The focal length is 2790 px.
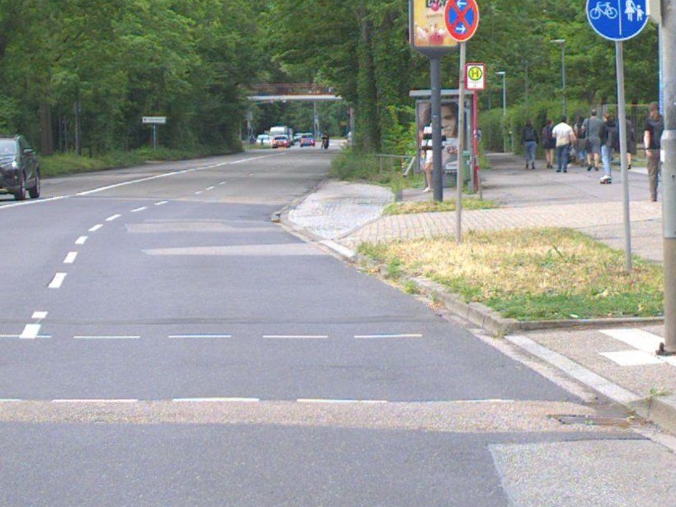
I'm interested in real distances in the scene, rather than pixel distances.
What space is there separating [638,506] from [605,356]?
24.1ft

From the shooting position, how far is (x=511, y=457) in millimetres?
13620

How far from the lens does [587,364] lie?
1850 cm

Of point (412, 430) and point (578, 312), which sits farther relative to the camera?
point (578, 312)

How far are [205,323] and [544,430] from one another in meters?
8.35

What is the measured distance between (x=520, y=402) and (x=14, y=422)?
120 inches

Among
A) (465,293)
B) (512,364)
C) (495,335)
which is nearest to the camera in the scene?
(512,364)

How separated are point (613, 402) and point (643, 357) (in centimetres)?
253

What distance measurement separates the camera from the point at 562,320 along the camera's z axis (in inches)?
832

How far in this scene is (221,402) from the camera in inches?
636

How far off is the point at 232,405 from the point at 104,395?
44.2 inches

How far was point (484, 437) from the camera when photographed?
14.5 meters

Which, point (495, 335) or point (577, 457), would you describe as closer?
point (577, 457)

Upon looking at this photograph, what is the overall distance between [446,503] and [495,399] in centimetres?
468

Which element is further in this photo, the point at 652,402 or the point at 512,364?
the point at 512,364

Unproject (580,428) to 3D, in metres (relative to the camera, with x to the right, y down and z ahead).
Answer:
(1.28, 0.92, 14.77)

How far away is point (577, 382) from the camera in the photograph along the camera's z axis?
17.7m

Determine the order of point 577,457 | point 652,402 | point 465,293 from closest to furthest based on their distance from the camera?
point 577,457 < point 652,402 < point 465,293

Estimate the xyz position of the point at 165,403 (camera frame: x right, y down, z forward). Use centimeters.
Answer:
(-100, 86, 1615)

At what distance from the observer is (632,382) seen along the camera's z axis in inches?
683

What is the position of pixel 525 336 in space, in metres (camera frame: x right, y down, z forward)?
(1.40, 0.61, 20.86)

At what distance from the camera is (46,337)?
68.5 feet

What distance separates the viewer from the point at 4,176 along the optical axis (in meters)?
61.6
